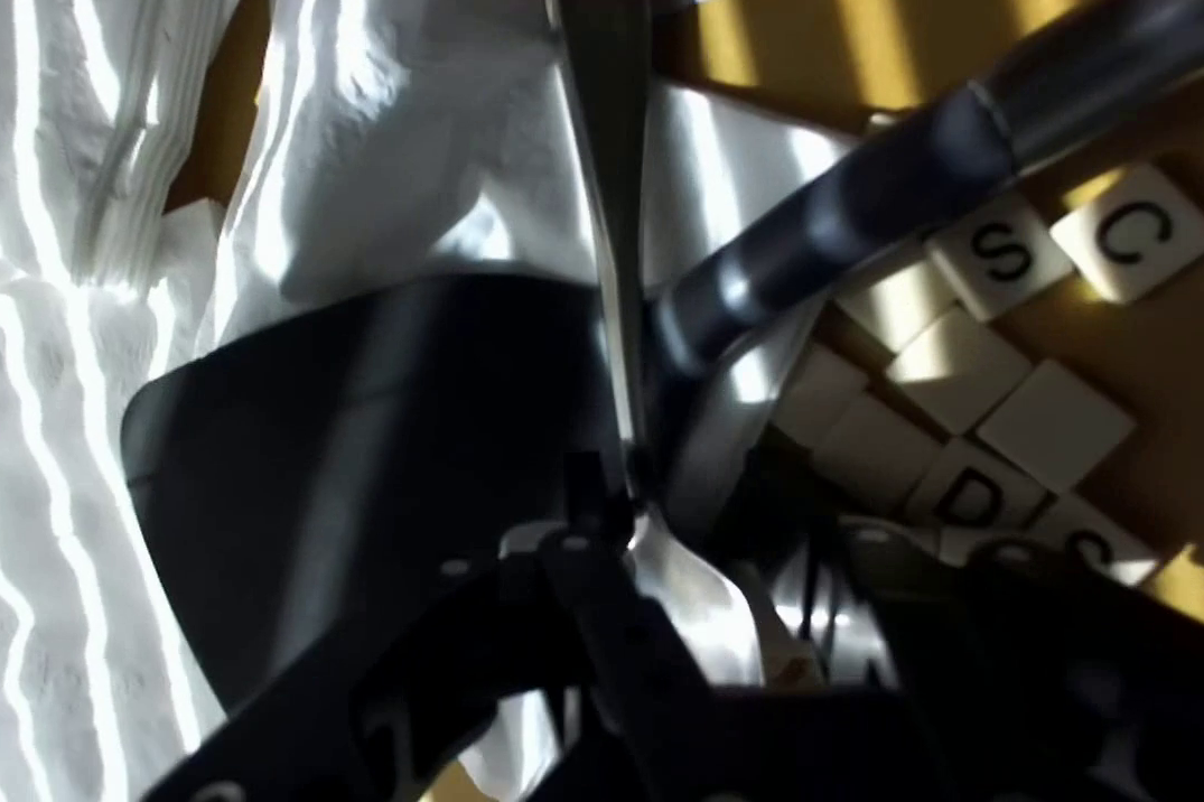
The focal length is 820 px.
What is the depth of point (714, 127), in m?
0.160
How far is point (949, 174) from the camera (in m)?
0.126
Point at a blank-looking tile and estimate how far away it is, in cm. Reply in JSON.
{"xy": [958, 369], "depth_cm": 15.6}
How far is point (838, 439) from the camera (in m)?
0.164
